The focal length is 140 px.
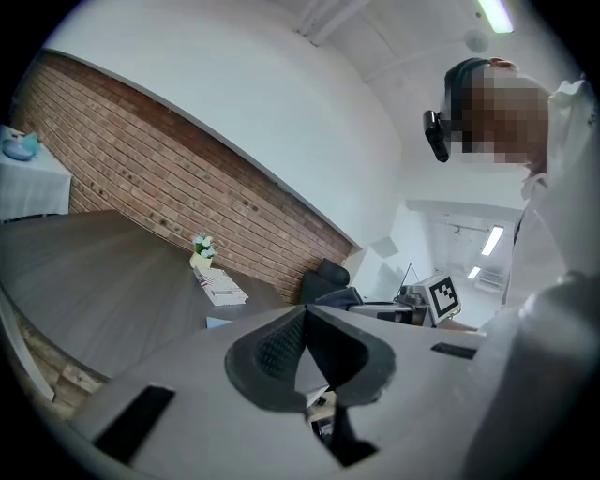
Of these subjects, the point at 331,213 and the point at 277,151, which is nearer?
the point at 277,151

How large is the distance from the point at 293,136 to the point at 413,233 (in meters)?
2.40

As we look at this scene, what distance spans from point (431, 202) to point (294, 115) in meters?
1.55

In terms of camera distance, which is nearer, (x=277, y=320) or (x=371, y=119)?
(x=277, y=320)

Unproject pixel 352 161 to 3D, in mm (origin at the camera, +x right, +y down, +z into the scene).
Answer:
(428, -657, 1098)

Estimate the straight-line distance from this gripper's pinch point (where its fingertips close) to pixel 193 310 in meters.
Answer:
0.48

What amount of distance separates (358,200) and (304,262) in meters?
0.74

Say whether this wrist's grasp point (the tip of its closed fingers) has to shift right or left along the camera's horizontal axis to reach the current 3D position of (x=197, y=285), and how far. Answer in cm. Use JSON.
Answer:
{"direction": "left", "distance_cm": 45.3}

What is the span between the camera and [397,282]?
6.640ft

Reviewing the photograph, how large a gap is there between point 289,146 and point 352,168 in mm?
595

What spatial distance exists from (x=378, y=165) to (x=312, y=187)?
2.991 ft

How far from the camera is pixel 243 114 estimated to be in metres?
0.62

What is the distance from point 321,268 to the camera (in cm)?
117.6

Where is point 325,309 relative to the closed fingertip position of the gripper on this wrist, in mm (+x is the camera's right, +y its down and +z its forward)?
(9, 0, -12)

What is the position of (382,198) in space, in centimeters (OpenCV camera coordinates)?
(89.1, -43.8, 141.3)

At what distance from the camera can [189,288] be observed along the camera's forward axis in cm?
45.5

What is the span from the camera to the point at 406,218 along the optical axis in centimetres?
139.9

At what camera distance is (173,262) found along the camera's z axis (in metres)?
0.53

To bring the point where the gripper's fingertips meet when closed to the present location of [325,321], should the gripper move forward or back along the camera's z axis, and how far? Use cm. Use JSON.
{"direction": "back", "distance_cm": 2.8}

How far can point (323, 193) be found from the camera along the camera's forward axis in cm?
100.8

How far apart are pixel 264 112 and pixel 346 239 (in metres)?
1.28

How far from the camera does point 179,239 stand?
695mm

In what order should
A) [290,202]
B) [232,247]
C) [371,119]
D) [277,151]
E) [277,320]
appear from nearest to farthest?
[277,320] < [277,151] < [232,247] < [290,202] < [371,119]

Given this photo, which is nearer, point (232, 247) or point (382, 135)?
point (232, 247)

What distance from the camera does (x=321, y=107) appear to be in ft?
2.81

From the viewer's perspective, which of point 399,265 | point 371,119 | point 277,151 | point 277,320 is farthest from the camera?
point 399,265

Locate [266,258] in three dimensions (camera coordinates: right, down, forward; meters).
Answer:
(-0.262, 0.151, 1.020)
